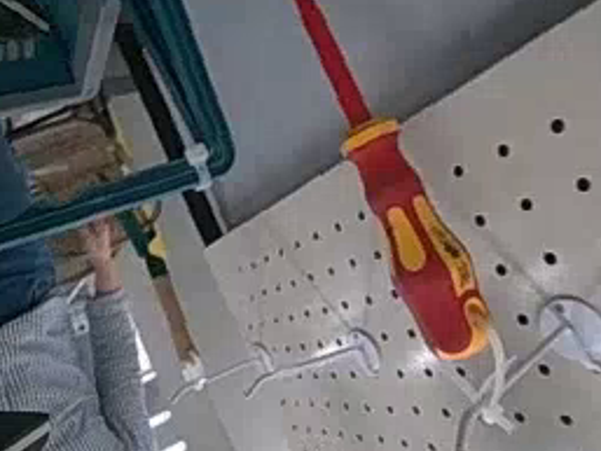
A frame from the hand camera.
Let me know the depth of the point at <363, 61>.
Answer: 34.5 centimeters
Let me know the depth of the point at <251, 342>.
Answer: 54.6 centimeters
Let me know the depth of the point at <22, 225>.
Answer: 18.8 centimeters
Let me know the depth of the point at <263, 279>.
Answer: 48.3 centimeters
Let me know the depth of the point at <365, 45>.
Answer: 33.9 centimeters
Let me know the depth of the point at <365, 181>.
Answer: 20.5 centimeters
What's the distance from my viewpoint to the point at <431, 248>?
Answer: 19.3 centimeters
